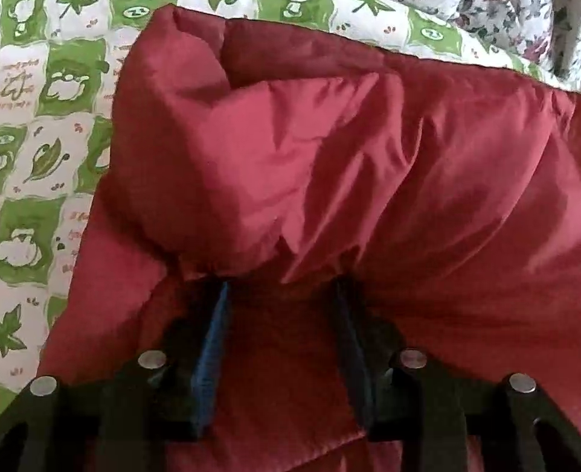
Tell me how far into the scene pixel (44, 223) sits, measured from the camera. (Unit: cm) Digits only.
15.3
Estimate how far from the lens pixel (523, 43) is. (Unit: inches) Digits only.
7.5
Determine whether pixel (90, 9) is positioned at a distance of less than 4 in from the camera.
No
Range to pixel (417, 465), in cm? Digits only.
5.2
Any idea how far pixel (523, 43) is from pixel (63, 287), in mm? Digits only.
307
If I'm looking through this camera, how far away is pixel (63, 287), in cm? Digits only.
14.7
